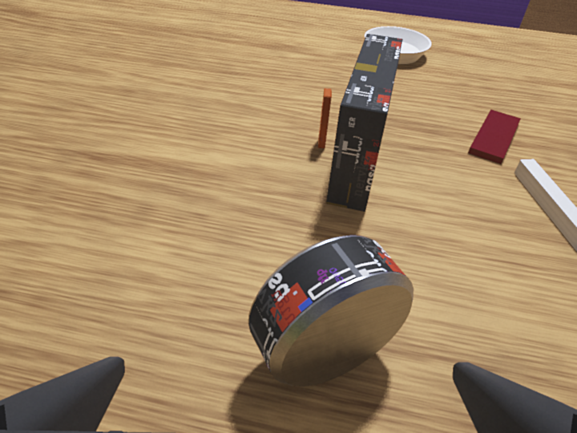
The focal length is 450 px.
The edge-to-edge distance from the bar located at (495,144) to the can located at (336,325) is 9 inches.
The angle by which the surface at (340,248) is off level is 4°.
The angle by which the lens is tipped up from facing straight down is 47°.
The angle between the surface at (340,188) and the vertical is 0°.
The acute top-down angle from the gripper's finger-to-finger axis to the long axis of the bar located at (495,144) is 60°.
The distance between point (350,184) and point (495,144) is 7 inches.
